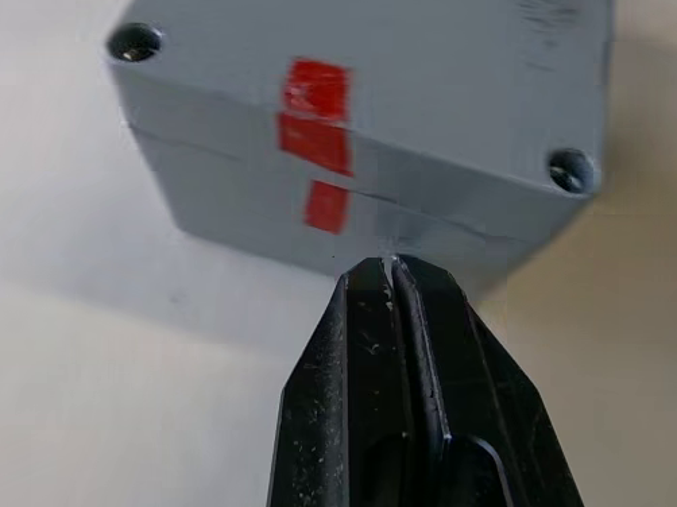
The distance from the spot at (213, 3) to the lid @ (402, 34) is 3 cm.
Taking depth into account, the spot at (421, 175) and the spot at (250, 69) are 3 cm apart.
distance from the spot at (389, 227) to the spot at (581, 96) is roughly 4 cm
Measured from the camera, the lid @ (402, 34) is 8 cm away.
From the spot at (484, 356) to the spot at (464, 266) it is 3 cm.
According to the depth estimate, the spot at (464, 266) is 10 cm from the camera.
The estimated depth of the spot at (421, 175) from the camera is 8 cm.
